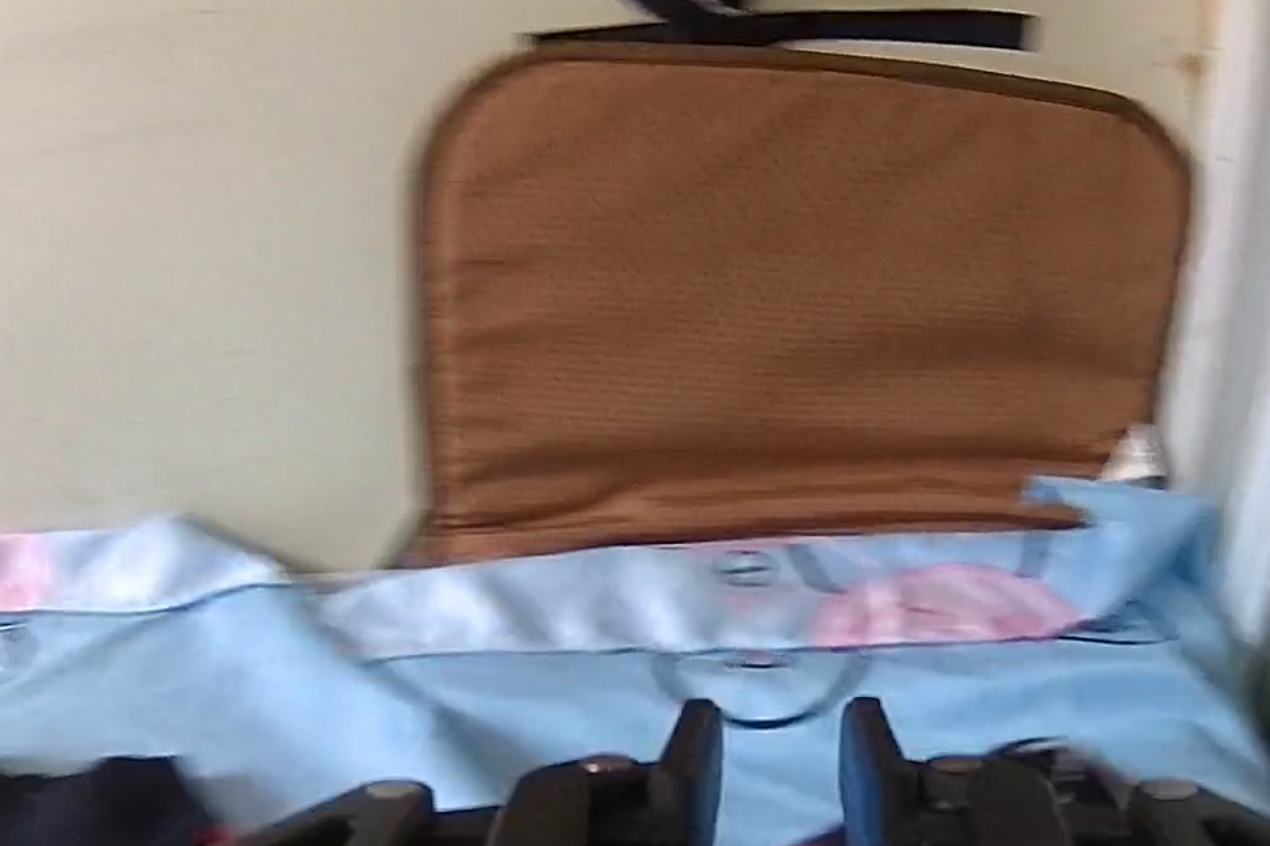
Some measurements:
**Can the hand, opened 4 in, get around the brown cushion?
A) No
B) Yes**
A

